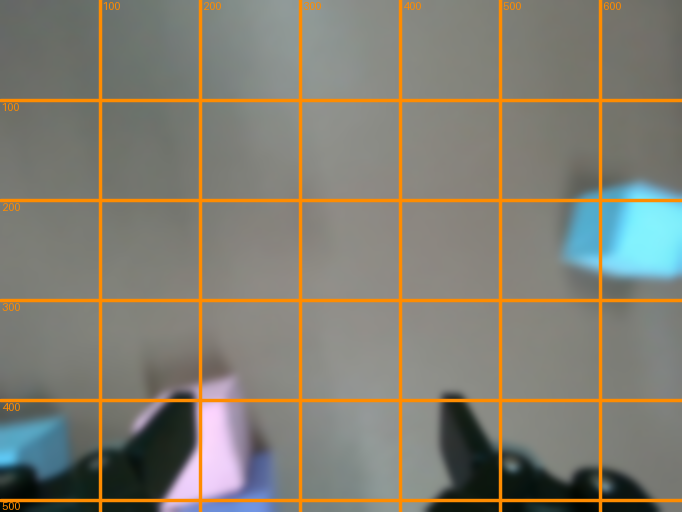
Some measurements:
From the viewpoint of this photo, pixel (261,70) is 33.7 cm away.
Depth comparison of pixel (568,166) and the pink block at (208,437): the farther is pixel (568,166).
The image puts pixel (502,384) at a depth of 36.3 cm.
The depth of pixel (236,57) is 33.4 cm.
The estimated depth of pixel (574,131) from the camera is 37.4 cm.
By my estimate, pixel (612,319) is 37.7 cm from the camera.
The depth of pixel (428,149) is 35.6 cm.
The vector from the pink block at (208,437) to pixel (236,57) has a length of 28.9 cm.
